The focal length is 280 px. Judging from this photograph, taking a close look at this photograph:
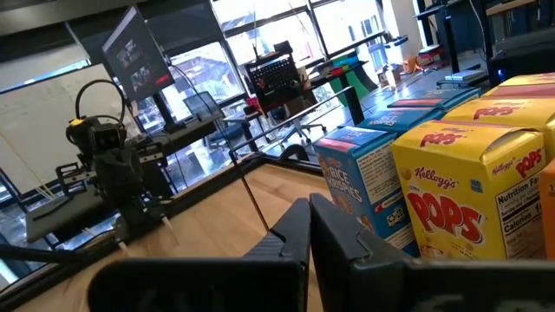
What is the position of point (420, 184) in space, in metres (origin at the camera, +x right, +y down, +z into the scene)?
(0.093, 0.019, 0.190)

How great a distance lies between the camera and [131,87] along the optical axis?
1442 mm

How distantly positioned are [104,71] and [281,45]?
6.064ft

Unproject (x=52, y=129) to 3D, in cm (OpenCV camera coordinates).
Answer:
(-218.1, -25.7, 263.0)

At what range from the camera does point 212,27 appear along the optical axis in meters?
3.709

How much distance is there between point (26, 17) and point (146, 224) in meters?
3.344

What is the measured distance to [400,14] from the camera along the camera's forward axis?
15.639ft

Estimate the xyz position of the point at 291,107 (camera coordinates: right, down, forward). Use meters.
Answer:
(0.107, -0.612, 3.531)

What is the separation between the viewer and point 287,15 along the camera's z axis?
4.027 m

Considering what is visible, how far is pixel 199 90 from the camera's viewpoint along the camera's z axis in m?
3.632

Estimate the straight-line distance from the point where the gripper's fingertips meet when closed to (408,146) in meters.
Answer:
0.108

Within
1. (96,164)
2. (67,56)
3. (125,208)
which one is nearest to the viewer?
(96,164)

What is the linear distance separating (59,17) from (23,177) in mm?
1635

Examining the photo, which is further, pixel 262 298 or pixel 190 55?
pixel 190 55

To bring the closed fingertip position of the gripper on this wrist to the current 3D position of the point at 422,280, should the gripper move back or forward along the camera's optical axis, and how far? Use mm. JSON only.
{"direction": "back", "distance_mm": 74}

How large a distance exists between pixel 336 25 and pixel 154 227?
4.503m

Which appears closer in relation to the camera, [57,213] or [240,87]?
[57,213]

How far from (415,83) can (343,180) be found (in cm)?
466.3

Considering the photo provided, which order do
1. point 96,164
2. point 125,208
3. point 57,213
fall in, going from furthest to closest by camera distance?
point 57,213 → point 125,208 → point 96,164

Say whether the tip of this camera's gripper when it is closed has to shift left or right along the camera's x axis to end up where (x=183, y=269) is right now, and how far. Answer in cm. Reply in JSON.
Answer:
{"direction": "left", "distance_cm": 2.3}

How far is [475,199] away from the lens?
15.5cm

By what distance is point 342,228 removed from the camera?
74mm

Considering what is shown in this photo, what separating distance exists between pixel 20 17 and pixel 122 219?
10.827ft

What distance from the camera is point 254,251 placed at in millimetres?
63

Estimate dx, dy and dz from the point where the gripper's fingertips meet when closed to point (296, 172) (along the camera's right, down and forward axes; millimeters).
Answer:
(20, 20, 569)

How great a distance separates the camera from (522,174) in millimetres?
148

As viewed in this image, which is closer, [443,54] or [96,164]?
[96,164]
